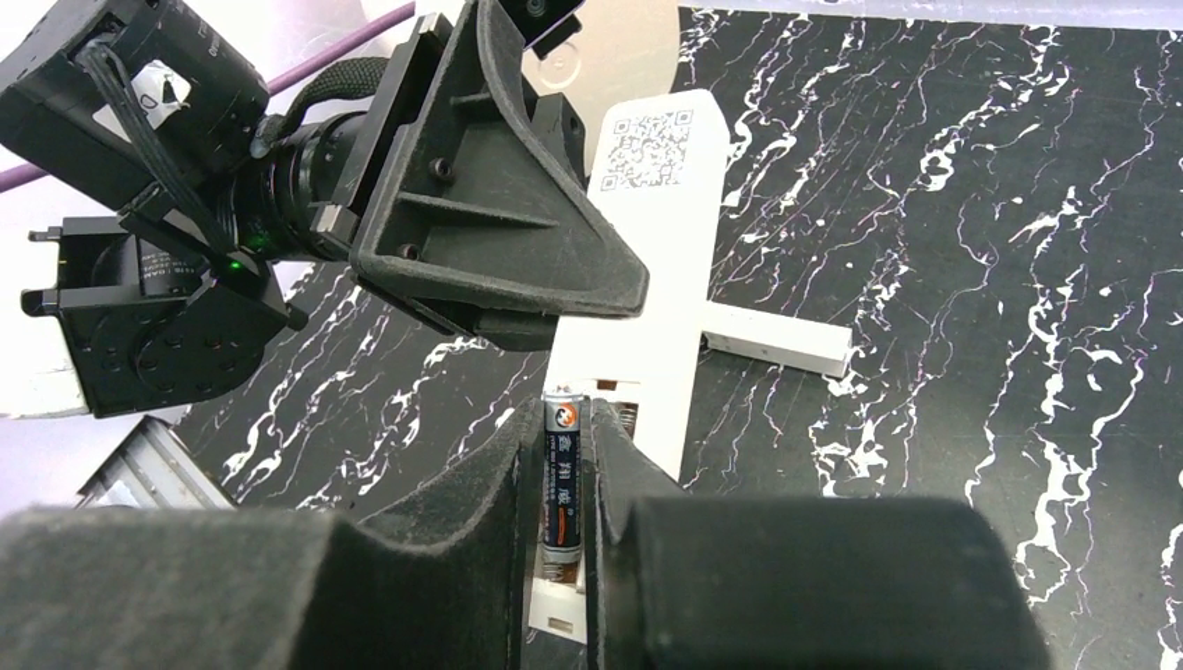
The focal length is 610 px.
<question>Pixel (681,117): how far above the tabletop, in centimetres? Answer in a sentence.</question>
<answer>Pixel (681,117) is 28.7 centimeters above the tabletop.</answer>
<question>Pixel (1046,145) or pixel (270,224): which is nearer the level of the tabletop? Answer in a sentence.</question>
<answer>The one that's lower is pixel (1046,145).</answer>
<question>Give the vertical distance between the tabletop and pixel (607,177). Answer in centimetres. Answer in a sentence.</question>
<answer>Relative to the tabletop, the height of pixel (607,177) is 28.3 centimeters.</answer>
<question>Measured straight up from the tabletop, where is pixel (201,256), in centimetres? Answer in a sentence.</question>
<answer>Relative to the tabletop, the height of pixel (201,256) is 28.4 centimeters.</answer>
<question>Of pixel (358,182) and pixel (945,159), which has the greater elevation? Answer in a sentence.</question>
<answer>The one that's higher is pixel (358,182).</answer>
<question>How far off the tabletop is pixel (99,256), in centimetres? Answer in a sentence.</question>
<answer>Measured up from the tabletop, pixel (99,256) is at 29.3 centimeters.</answer>
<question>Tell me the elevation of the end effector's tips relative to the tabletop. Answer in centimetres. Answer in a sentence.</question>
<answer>The fingertips are 27.5 centimeters off the tabletop.</answer>
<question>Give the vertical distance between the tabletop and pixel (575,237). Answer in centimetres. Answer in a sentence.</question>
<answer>Measured up from the tabletop, pixel (575,237) is at 28.5 centimeters.</answer>
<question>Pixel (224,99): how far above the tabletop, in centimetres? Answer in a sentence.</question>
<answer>Relative to the tabletop, the height of pixel (224,99) is 32.1 centimeters.</answer>
